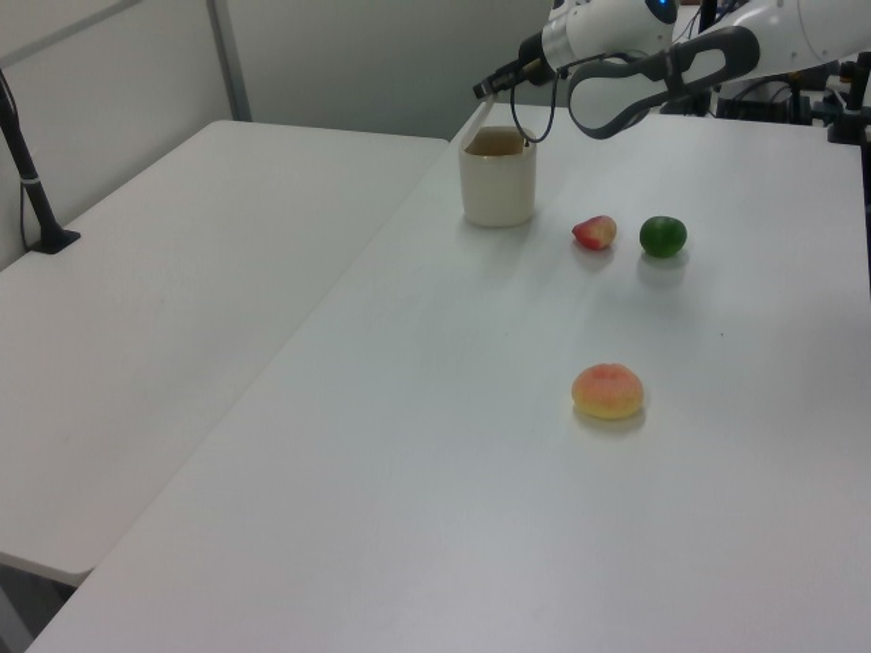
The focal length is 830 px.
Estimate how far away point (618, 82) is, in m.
1.069
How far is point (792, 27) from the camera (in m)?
0.957
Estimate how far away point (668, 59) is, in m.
1.025
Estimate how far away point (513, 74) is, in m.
1.269
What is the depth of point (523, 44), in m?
1.254
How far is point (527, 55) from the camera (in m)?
1.240
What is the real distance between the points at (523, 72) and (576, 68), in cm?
9.0
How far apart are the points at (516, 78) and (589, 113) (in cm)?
21.0
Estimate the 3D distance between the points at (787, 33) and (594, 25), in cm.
26.8
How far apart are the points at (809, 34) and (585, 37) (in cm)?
30.6
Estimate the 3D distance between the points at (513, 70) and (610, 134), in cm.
22.9
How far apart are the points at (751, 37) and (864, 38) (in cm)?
12.0
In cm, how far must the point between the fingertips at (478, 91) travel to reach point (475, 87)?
1.2
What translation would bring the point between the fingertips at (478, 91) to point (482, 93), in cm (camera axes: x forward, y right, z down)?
-2.2, 0.6, 0.9
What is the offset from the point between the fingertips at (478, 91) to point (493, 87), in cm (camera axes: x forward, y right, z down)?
-10.1, 1.8, 2.2
